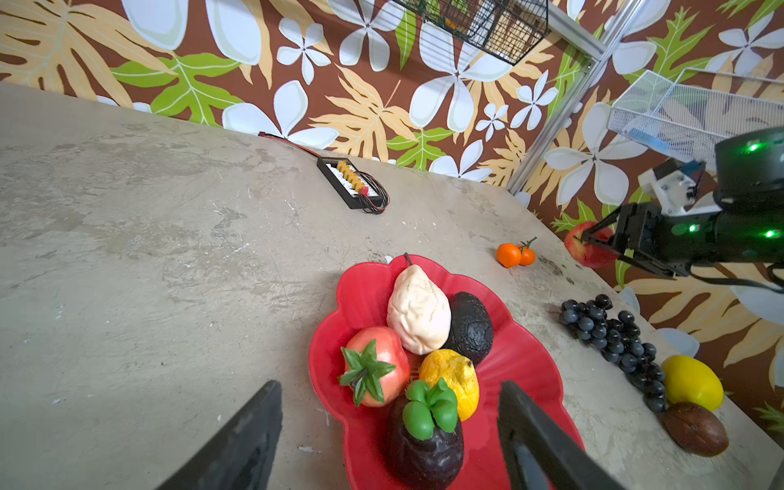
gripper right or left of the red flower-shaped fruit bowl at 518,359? left
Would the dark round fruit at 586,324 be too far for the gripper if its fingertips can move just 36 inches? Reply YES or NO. NO
